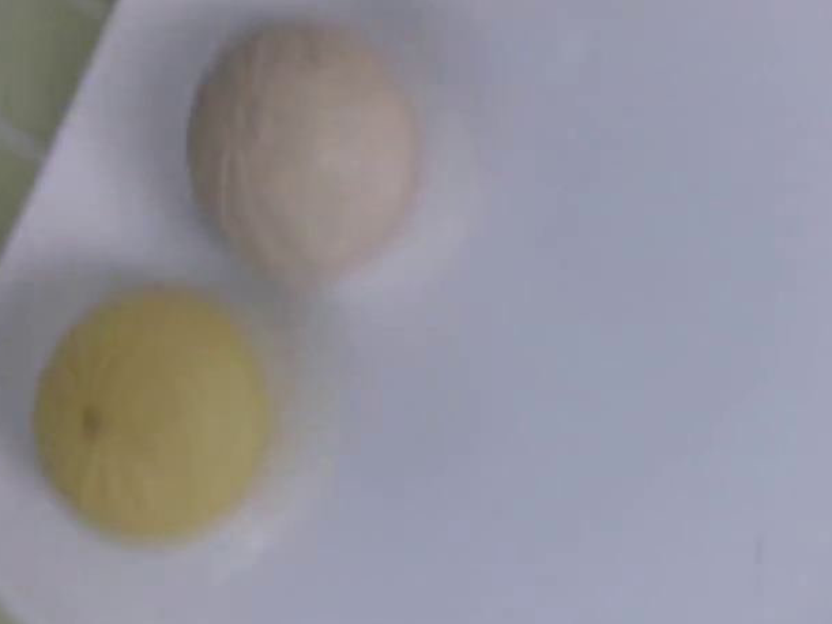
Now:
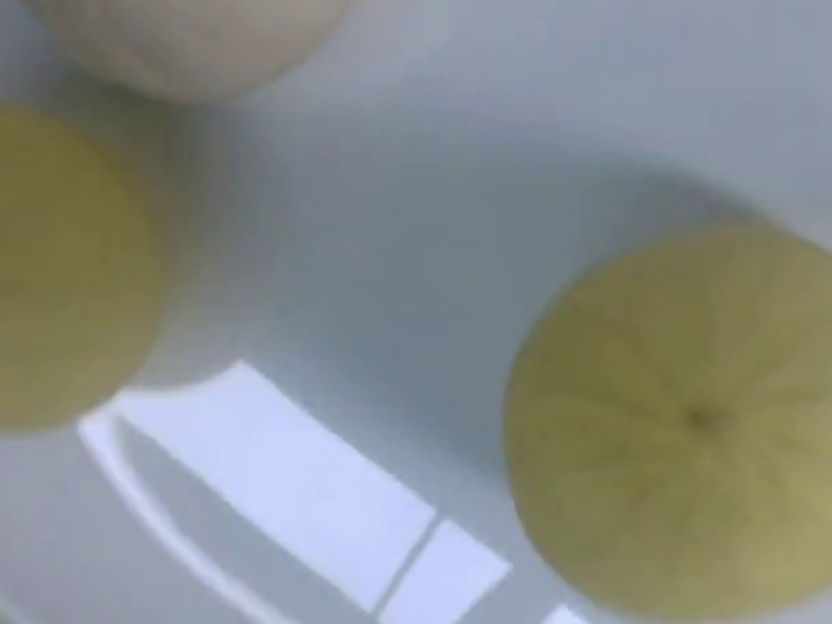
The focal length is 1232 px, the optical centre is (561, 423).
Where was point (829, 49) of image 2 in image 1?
[703, 250]
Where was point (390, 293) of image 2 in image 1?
[430, 419]
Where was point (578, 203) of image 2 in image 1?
[554, 352]
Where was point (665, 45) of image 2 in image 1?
[605, 253]
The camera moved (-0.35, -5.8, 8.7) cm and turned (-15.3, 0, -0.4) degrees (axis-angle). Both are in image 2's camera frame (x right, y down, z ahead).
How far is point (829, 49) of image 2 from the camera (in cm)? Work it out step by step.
Match in image 1: (703, 250)
Lens distortion: small
Without the rotation = (703, 250) rotated by (15.3, 0, 0.4) degrees = (717, -106)
Shift in y = -106 - 49 = -155 px
Pixels from centre = -106 - 423 = -529 px
Depth = (focal length * move down - pixels from centre * move ahead) / shift = (1232 * (-5.8) - (-529) * 8.7) / (-155) = (-7145.6 - (-4602.3)) / (-155) = -2543.3 / (-155) = 16.4 cm
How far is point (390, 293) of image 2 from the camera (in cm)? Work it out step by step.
Match in image 1: (430, 419)
Lens distortion: small
Without the rotation = (430, 419) rotated by (15.3, 0, 0.4) degrees = (426, 81)
Shift in y = 81 - 293 = -212 px
Pixels from centre = 81 - 423 = -342 px
Depth = (focal length * move down - pixels from centre * move ahead) / shift = (1232 * (-5.8) - (-342) * 8.7) / (-212) = (-7145.6 - (-2975.4)) / (-212) = -4170.2 / (-212) = 19.7 cm
